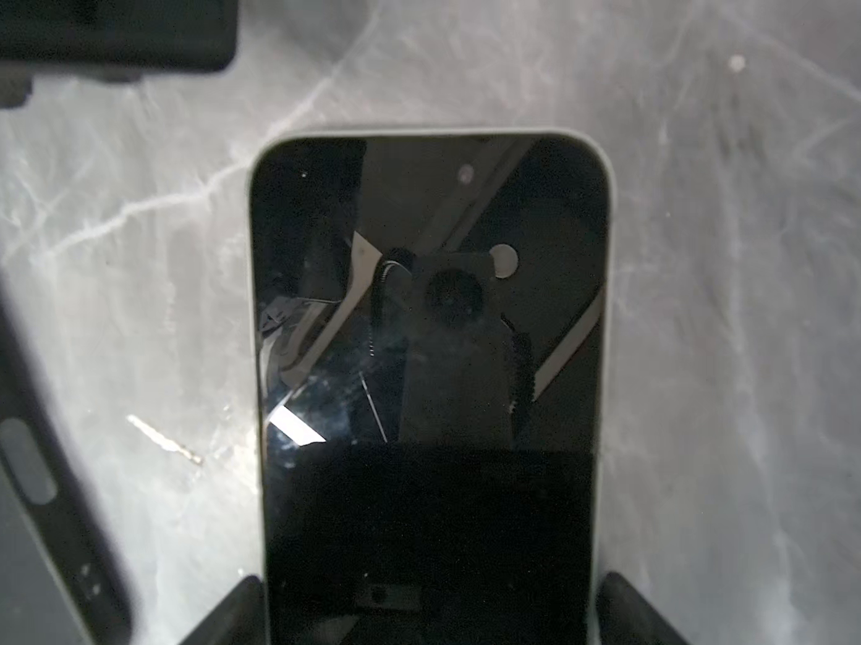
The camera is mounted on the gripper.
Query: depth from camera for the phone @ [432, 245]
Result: 3.5 inches.
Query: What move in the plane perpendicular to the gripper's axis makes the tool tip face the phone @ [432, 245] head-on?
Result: 0.1 inches to the right, 2.7 inches up.
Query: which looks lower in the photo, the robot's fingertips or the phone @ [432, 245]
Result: The robot's fingertips.
